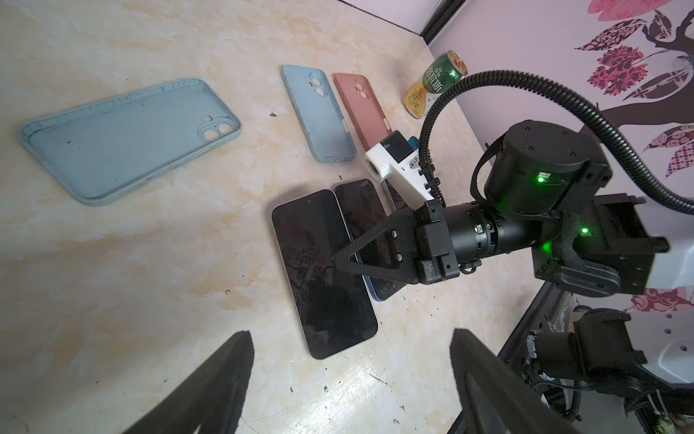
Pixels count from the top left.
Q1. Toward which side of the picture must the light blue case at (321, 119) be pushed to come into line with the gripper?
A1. right

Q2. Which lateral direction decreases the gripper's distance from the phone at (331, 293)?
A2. left

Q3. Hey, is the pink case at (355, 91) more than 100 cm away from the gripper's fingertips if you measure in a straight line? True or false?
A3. false

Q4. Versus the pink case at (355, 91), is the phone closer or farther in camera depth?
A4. closer

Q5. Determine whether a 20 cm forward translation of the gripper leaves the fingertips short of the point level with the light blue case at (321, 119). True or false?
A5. true

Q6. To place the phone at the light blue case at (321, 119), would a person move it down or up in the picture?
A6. up

